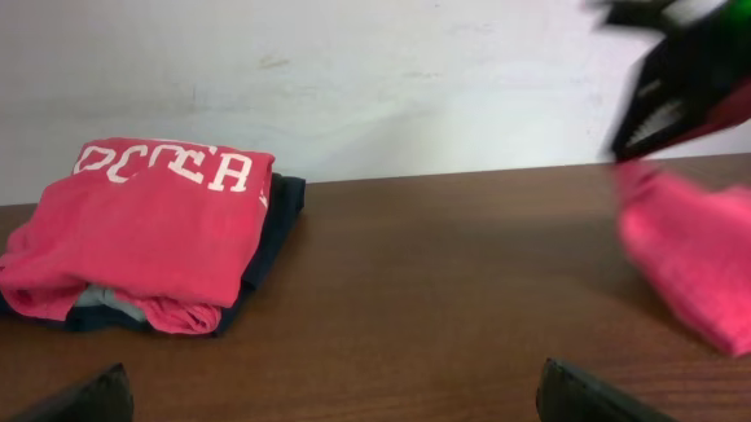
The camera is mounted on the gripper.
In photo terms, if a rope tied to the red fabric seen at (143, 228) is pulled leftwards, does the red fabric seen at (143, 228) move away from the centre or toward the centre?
Away from the centre.
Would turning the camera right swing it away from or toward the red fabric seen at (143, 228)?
Away from.
